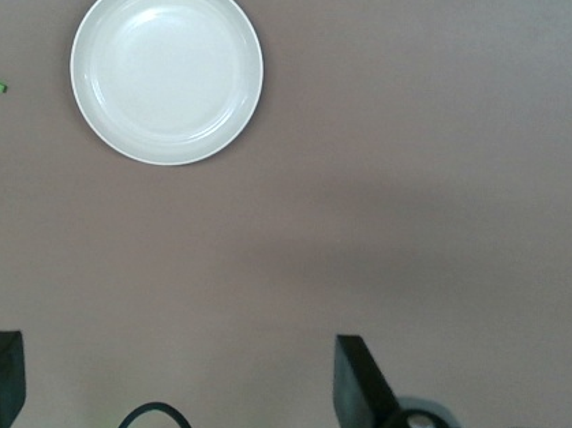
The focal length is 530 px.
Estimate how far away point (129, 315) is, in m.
0.637
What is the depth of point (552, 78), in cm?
58.2
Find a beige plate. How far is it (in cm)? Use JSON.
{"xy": [167, 68], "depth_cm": 56.7}
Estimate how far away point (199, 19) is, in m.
0.555
